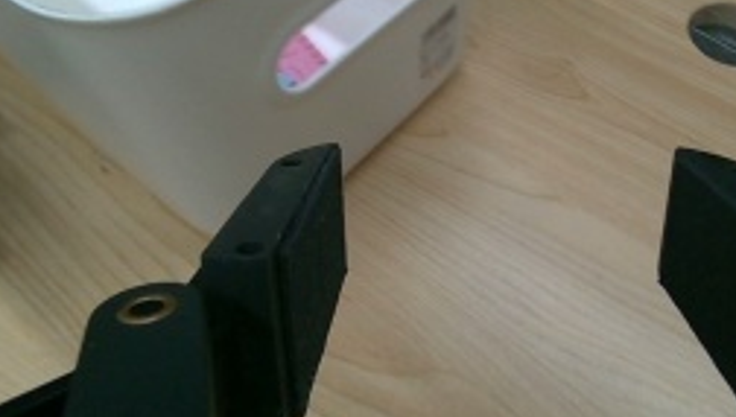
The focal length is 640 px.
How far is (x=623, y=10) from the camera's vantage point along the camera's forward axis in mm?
340

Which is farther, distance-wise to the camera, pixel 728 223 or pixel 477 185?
pixel 477 185

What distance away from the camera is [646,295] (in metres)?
0.26

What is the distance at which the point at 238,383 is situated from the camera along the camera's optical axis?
0.08m

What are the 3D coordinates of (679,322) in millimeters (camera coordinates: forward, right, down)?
(255, 131, 48)

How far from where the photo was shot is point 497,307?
26.8cm

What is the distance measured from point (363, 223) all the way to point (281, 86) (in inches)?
3.76

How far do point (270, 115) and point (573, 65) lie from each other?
0.18 meters

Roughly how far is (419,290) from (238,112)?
113 millimetres

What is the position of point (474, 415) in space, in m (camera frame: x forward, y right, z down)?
(0.249, 0.042, 0.081)

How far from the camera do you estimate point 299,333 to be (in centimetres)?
7.9

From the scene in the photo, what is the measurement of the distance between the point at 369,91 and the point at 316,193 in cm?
17.8

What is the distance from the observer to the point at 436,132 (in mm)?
314

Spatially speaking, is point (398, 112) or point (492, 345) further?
point (398, 112)

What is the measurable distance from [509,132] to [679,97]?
0.09 metres

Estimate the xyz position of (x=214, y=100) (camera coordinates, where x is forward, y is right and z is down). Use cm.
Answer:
(20.2, -4.7, -3.4)

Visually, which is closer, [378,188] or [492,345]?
[492,345]

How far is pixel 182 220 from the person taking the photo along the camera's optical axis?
306 mm

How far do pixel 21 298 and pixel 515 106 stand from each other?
24.2cm

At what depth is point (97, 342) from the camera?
67mm

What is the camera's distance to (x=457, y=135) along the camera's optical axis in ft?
1.02

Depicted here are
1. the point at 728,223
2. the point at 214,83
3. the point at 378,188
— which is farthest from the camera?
the point at 378,188

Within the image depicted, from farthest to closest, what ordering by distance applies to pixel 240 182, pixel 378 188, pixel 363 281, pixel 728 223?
pixel 378 188, pixel 363 281, pixel 240 182, pixel 728 223
